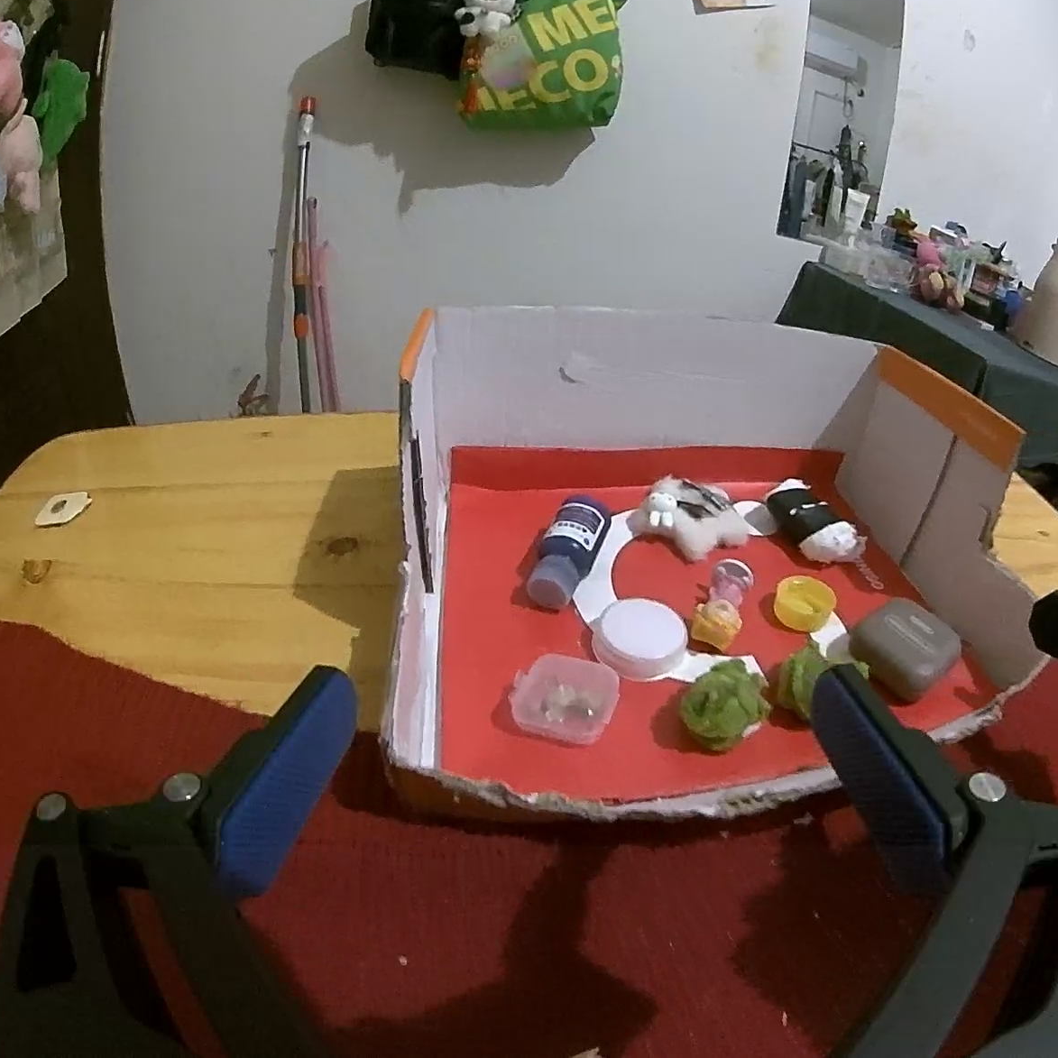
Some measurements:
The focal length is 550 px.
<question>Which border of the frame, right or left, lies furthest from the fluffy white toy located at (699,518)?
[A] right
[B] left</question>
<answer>B</answer>
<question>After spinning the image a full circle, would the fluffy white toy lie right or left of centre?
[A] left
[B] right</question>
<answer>B</answer>
